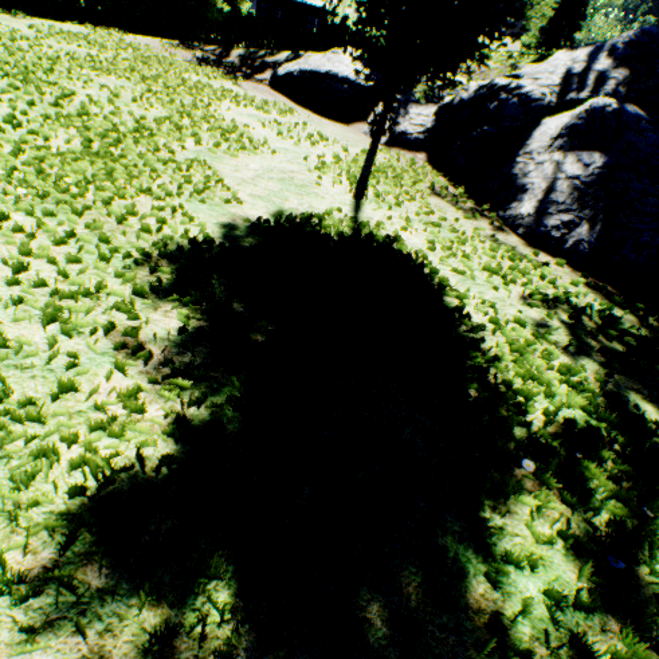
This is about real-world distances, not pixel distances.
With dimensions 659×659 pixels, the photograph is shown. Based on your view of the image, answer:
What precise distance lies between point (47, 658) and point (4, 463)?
81 cm

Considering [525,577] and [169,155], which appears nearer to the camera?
[525,577]

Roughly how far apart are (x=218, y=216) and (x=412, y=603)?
11.9 ft

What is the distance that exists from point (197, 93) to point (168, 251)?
21.8ft

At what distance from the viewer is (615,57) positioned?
24.3 feet

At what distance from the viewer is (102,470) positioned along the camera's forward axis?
1862 mm

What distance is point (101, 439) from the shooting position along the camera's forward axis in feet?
6.51

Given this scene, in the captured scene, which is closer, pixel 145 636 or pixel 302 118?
pixel 145 636

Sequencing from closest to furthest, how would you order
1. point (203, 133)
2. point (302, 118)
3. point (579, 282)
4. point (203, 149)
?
point (579, 282) < point (203, 149) < point (203, 133) < point (302, 118)

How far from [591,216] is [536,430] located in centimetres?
409

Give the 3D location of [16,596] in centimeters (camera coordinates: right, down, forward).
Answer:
(-106, 90, 143)

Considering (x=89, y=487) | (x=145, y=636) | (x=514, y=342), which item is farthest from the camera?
(x=514, y=342)

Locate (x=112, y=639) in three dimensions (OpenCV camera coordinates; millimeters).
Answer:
(-725, 1021, 1432)

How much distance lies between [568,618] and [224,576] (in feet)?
4.91

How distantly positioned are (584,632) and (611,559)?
536 mm

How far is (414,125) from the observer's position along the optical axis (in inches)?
350

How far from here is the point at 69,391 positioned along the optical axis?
214 centimetres

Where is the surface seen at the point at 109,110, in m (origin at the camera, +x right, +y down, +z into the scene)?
(-3.37, -3.36, 6.19)

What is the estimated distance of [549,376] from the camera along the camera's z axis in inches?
134

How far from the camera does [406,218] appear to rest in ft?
18.1

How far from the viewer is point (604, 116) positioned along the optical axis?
6.08 meters

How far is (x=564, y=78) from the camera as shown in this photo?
7.57 metres

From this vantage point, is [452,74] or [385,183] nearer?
[452,74]
